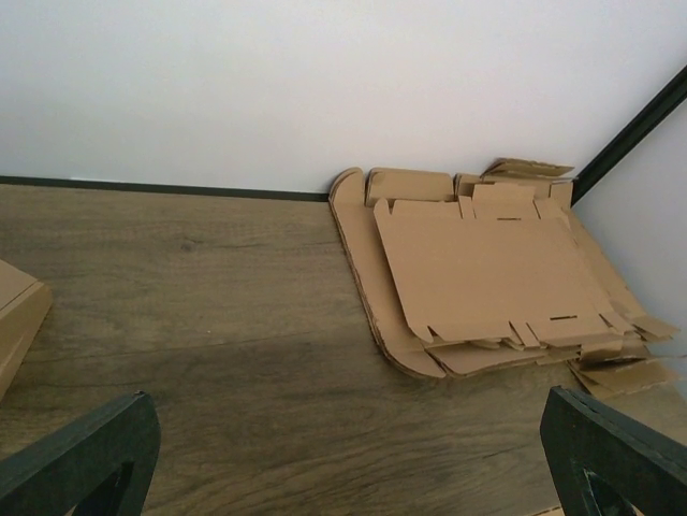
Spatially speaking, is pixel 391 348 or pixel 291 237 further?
pixel 291 237

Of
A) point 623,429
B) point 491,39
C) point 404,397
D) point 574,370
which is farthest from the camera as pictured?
point 574,370

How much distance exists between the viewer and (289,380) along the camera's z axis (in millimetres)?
463

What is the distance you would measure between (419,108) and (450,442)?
450 millimetres

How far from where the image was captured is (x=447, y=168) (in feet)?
2.421

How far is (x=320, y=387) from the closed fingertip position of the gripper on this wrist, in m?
0.391

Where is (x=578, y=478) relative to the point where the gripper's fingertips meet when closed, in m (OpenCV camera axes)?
(0.044, 0.008, -0.014)

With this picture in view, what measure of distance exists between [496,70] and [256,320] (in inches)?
18.73

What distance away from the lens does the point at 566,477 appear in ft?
0.280

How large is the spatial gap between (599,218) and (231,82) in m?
0.751

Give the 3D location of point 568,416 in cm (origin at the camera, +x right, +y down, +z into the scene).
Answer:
(4.4, 3.1, 8.4)

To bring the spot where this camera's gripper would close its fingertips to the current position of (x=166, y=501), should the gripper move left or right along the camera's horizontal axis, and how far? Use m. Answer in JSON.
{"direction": "left", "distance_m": 0.156}

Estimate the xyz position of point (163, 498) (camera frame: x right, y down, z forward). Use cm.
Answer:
(-15.9, 20.4, 35.8)

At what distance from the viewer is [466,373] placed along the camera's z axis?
51.1 centimetres

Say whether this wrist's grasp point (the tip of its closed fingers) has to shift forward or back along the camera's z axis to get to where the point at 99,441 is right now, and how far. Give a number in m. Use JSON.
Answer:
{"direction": "back", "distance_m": 0.022}

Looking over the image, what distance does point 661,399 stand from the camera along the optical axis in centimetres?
64.8

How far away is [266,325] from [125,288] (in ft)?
0.528

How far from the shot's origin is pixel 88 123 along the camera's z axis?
1.604ft

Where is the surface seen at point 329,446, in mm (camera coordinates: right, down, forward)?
(-19, 191, 434)

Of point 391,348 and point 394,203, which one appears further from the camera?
point 394,203

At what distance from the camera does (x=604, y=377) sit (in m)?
0.590

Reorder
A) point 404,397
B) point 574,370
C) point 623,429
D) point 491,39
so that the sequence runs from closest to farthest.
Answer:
point 623,429 < point 404,397 < point 491,39 < point 574,370

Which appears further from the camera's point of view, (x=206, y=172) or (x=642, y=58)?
(x=642, y=58)

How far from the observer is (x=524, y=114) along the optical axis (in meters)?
0.681

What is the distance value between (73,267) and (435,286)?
0.444m

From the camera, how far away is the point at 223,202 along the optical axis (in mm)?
589

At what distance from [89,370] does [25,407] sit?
0.055 meters
